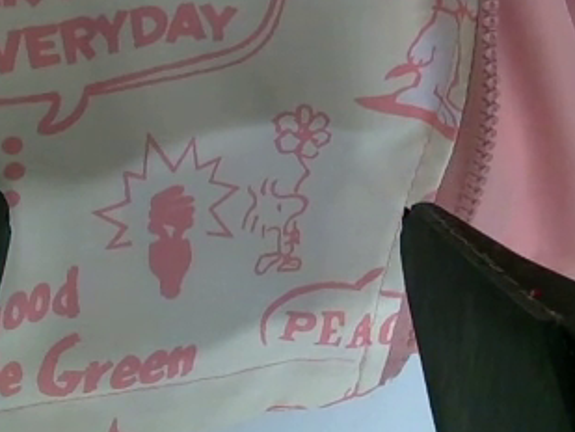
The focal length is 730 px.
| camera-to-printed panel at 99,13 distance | 13.6 cm |
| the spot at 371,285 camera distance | 21.4 cm |
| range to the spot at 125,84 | 14.6 cm |
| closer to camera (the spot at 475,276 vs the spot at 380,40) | the spot at 475,276 |
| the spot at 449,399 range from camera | 12.3 cm |
